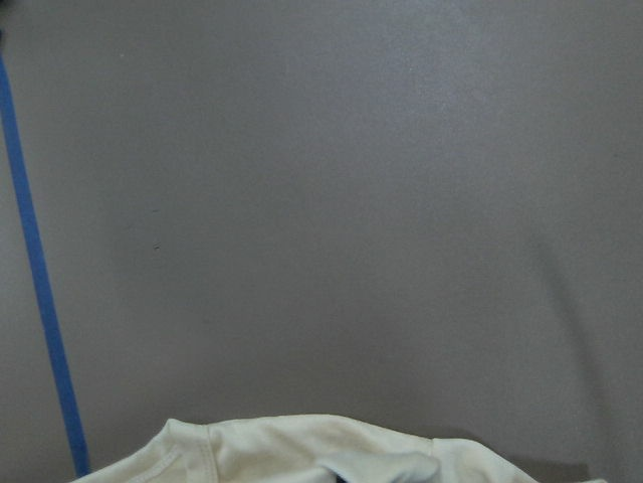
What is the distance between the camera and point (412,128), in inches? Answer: 9.7
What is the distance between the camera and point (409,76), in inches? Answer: 9.8
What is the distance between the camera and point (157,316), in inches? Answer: 10.1
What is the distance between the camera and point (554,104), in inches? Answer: 9.2
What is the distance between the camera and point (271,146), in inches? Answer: 10.2
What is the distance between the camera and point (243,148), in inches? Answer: 10.3
